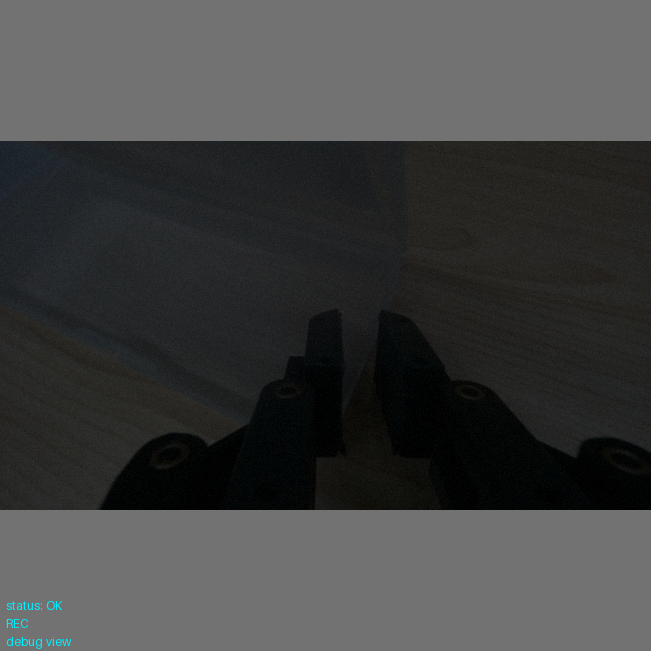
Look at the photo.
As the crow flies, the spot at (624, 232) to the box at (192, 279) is 17.8 cm.
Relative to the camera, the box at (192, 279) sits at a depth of 14.3 cm.
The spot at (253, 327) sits 13.1 cm from the camera.
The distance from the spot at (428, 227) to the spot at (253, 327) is 8.5 cm.
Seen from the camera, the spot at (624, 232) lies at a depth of 13.3 cm.
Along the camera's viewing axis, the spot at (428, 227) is 14.4 cm out.
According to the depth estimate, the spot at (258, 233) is 13.4 cm from the camera.
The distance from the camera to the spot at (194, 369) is 12.6 cm.
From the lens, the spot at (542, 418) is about 10.6 cm away.
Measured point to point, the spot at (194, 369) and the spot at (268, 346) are 2.9 cm apart.
